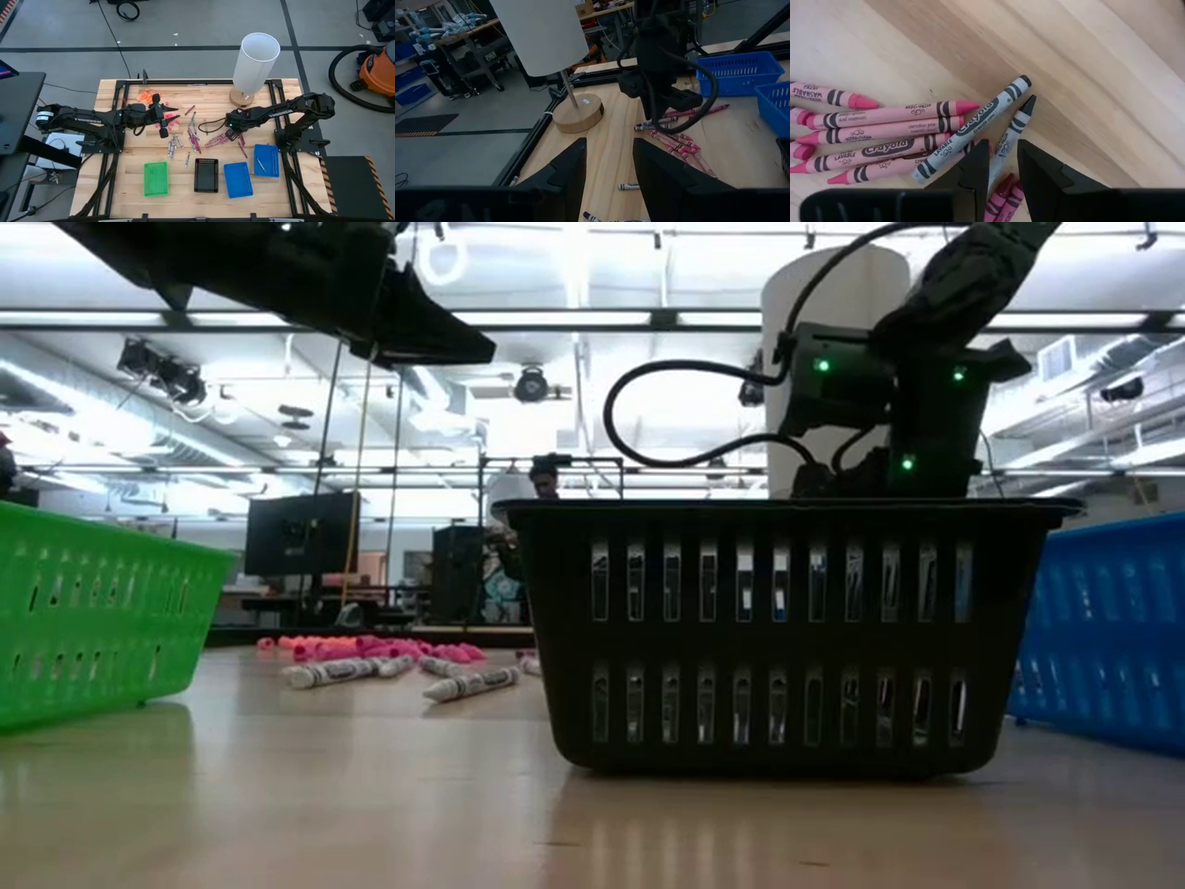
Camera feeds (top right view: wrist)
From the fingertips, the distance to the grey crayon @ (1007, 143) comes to 0.004 metres.
